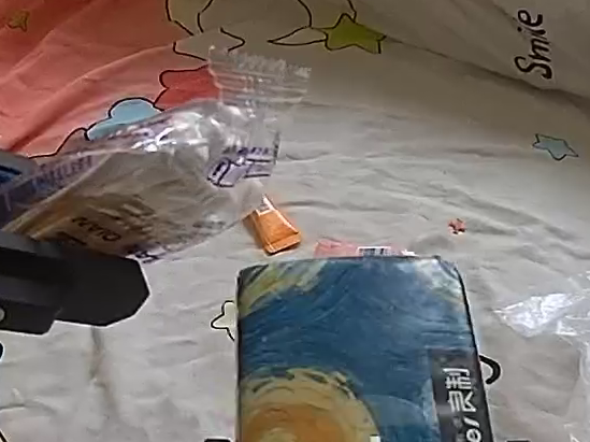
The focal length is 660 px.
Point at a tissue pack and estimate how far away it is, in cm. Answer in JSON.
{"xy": [363, 416], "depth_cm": 11.0}
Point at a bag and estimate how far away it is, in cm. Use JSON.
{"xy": [148, 185], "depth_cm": 11.7}
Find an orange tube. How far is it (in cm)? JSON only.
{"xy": [272, 228], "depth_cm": 40.9}
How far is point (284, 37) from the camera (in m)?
0.56
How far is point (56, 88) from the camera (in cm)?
49.2
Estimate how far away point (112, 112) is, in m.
0.48
